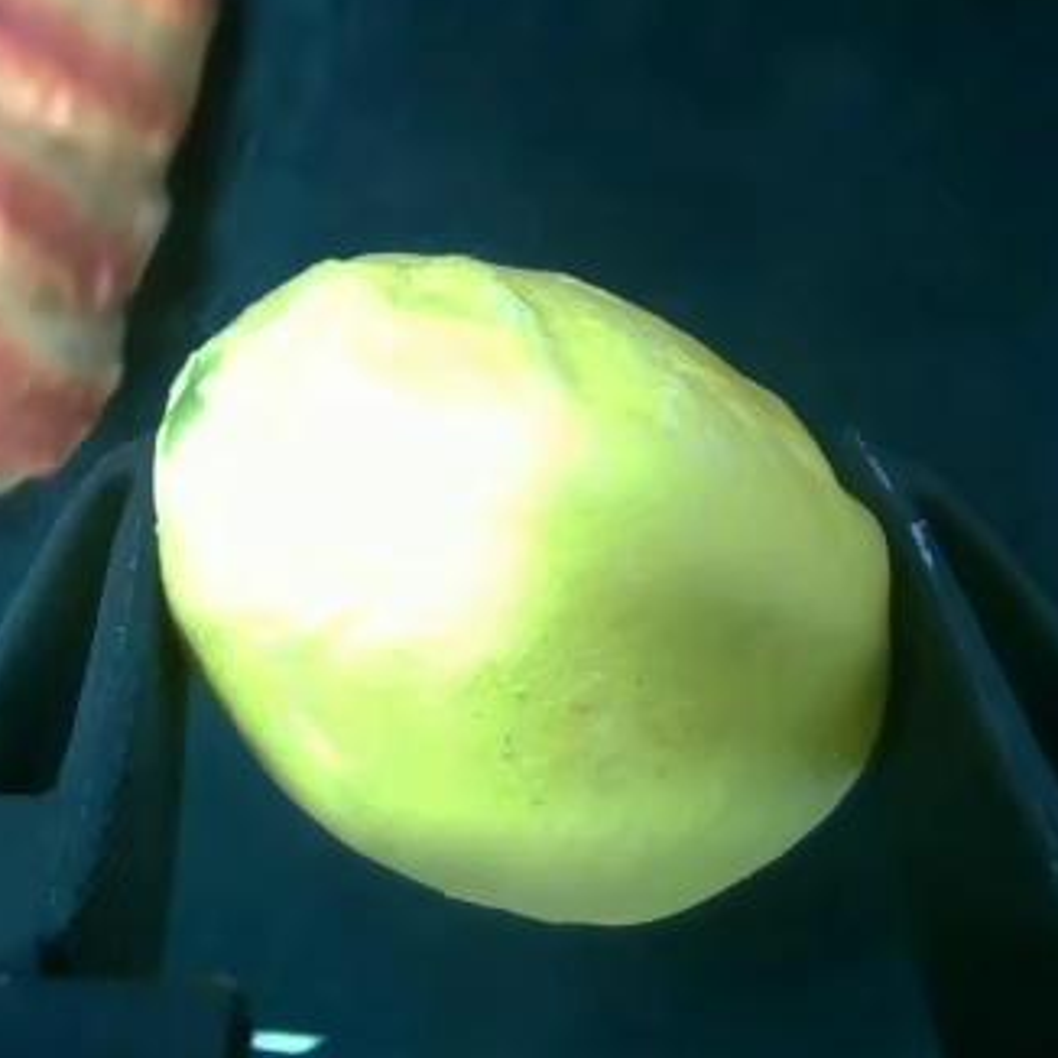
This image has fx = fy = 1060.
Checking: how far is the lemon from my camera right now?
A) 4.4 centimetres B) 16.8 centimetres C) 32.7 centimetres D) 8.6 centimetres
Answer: D)
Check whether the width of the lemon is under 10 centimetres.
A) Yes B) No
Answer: A)
